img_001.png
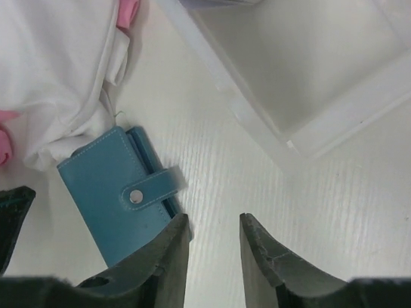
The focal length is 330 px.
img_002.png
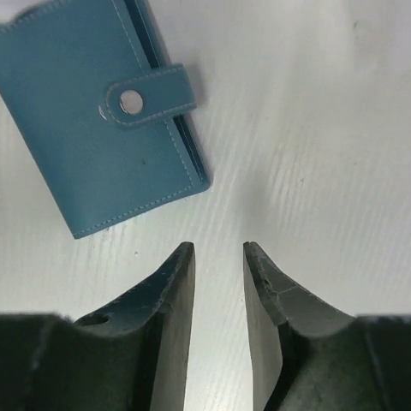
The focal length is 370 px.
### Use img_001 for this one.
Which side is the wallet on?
left

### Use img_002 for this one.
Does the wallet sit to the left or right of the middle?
left

